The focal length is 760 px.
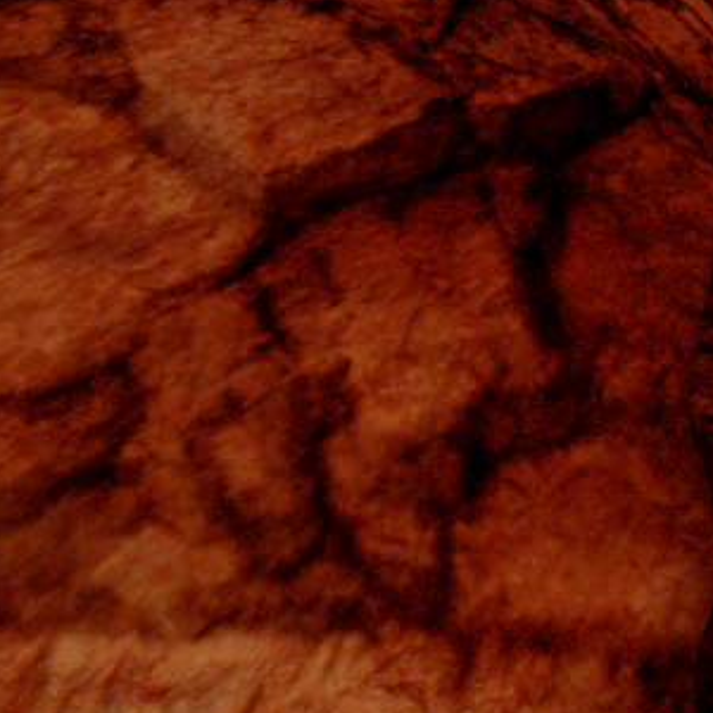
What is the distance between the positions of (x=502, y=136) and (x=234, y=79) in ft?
3.52

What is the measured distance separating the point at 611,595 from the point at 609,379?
64cm

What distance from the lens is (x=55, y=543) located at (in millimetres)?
2160

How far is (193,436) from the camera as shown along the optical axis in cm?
226

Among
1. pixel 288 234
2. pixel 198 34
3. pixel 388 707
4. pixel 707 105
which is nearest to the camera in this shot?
pixel 388 707

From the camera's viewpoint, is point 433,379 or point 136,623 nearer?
point 136,623

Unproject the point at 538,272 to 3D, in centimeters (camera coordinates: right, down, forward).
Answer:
(63, -30, 255)

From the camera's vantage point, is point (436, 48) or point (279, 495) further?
point (436, 48)

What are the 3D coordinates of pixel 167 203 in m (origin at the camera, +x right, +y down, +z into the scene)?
(-0.62, -0.54, 2.62)

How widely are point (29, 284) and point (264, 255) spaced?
2.31 feet

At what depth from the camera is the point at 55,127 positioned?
2802 millimetres

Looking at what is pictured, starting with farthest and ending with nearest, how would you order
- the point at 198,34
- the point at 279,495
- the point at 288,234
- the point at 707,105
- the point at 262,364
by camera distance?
the point at 707,105 → the point at 198,34 → the point at 288,234 → the point at 262,364 → the point at 279,495

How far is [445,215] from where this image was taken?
262 cm

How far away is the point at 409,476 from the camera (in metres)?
2.18

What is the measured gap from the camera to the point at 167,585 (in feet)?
6.87

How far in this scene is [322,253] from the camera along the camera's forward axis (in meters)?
2.51

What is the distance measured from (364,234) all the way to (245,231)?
0.39 meters

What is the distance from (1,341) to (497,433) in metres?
1.47

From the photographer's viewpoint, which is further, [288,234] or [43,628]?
[288,234]

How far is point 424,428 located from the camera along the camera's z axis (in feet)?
7.36

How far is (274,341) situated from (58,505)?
679mm

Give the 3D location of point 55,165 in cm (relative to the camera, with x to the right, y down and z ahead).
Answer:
(-101, -68, 272)

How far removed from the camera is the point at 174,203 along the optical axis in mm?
2615
